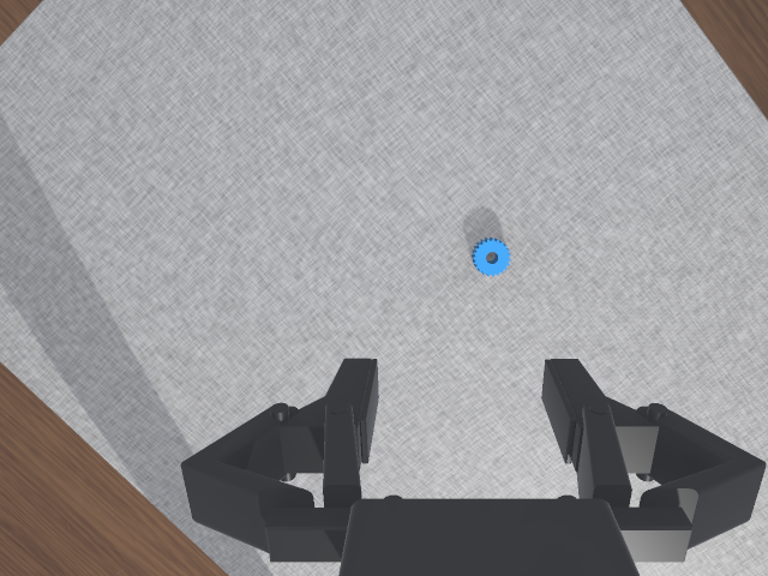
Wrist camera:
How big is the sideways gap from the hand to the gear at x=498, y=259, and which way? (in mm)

Roughly 51 millimeters right for the gear at x=498, y=259.

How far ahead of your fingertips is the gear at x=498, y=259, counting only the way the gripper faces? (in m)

Still 0.285 meters.

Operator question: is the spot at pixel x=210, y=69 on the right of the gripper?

No.

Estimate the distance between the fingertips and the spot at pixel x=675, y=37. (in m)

The fingertips are 0.416 meters from the spot at pixel x=675, y=37.

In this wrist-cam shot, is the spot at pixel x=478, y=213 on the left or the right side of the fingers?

Easy: right.

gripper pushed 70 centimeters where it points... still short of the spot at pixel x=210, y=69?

No.

